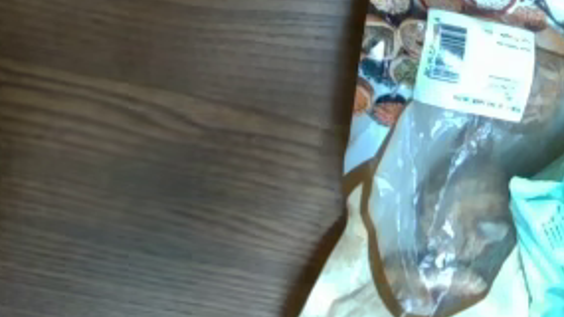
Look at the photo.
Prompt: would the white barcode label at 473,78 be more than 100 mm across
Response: no

